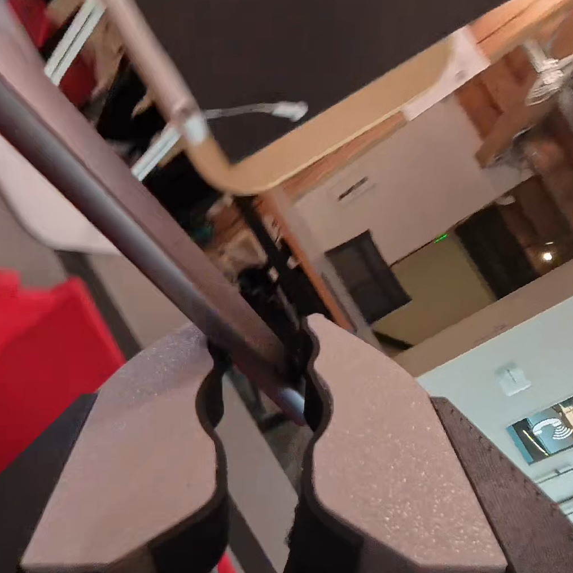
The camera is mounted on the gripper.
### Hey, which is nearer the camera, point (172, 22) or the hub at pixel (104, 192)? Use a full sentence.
Between point (172, 22) and the hub at pixel (104, 192), the lens is nearest to the hub at pixel (104, 192).

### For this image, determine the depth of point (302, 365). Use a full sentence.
The depth of point (302, 365) is 121 millimeters.

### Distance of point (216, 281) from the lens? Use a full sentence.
The camera depth at point (216, 281) is 106 millimeters.

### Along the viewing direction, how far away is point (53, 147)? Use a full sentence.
Point (53, 147) appears at a camera distance of 77 millimeters.

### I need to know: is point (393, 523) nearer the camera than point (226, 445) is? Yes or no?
Yes

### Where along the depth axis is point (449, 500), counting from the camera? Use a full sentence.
Measured from the camera, point (449, 500) is 70 millimeters away.

